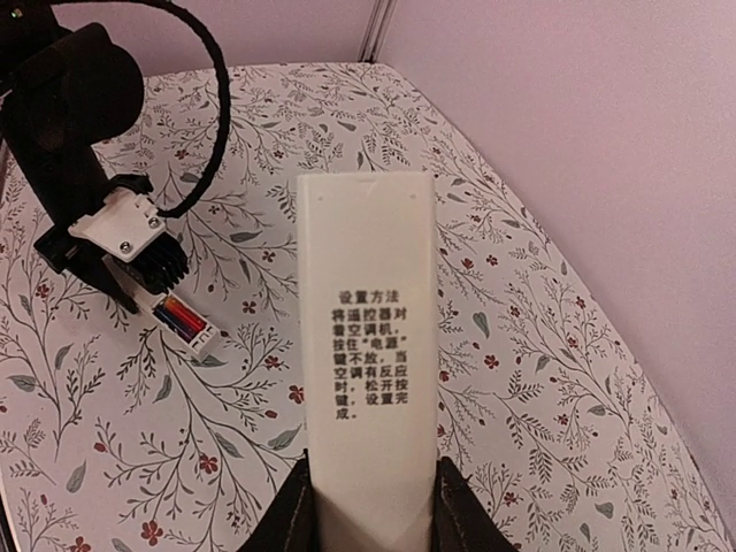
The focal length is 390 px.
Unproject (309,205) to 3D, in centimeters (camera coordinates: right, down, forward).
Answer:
(-1.2, -1.3, 7.5)

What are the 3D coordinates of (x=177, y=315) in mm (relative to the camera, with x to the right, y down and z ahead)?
(-162, 36, 304)

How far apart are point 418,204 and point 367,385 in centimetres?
3.8

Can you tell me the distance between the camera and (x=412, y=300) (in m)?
0.077

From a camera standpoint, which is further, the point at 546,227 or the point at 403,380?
the point at 546,227

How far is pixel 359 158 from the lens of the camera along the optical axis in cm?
52.1

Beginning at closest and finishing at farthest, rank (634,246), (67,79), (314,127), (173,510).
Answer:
(67,79)
(173,510)
(634,246)
(314,127)

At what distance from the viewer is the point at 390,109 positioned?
627 mm

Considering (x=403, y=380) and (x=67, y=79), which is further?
(x=67, y=79)

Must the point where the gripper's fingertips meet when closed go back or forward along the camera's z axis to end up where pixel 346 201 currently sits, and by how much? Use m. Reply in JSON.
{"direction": "back", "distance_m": 0.018}

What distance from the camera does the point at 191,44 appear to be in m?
0.563

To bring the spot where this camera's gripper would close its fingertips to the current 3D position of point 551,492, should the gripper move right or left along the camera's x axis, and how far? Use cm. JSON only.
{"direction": "right", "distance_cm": 17.7}

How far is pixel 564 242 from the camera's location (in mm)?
539

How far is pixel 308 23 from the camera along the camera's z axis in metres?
0.653

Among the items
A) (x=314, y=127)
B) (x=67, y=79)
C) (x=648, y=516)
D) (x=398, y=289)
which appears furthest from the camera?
(x=314, y=127)

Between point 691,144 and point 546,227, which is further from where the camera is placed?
point 546,227

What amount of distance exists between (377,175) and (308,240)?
0.74 inches

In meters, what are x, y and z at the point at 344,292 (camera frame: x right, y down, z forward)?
(-0.005, 0.004, 0.076)

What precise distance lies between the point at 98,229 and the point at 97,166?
0.180ft

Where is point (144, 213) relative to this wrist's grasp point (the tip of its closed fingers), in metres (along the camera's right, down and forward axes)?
(-0.149, -0.092, 0.133)

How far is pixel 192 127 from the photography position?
1.556 ft

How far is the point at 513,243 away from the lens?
509mm

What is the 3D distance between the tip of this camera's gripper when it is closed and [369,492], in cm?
1.7

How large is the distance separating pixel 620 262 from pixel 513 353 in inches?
8.86

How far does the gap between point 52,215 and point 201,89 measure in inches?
15.70

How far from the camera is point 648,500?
32.9 centimetres

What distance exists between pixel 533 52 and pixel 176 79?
0.557 meters
